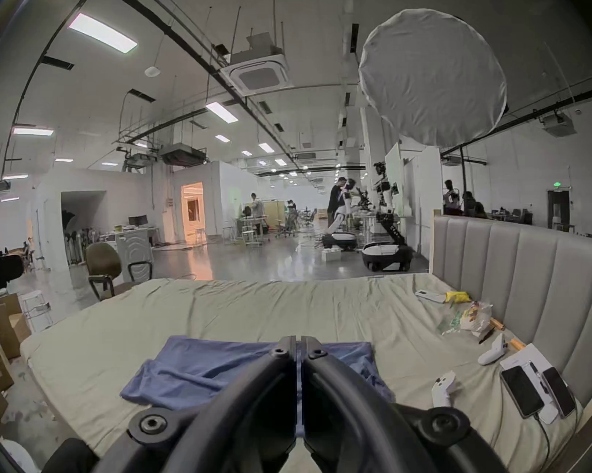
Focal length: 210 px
For the spot at pixel (218, 298) versus the spot at pixel (452, 209), the deeper object is the spot at pixel (452, 209).
For the spot at pixel (180, 331) versus the spot at pixel (256, 261), the deeper object is the spot at pixel (256, 261).
For the spot at pixel (290, 314) versus the spot at pixel (250, 187), the deeper object is the spot at pixel (250, 187).
The spot at pixel (218, 298) and the spot at pixel (256, 261) sit about 3.12 meters from each other.
A straight line from the spot at pixel (452, 209) to the spot at pixel (290, 314) would be 3.81 meters long.
The estimated distance from the spot at pixel (134, 183) to the spot at pixel (180, 331) is 8.45 meters.
By my estimate, the spot at pixel (134, 183) is 6.32 meters from the camera.
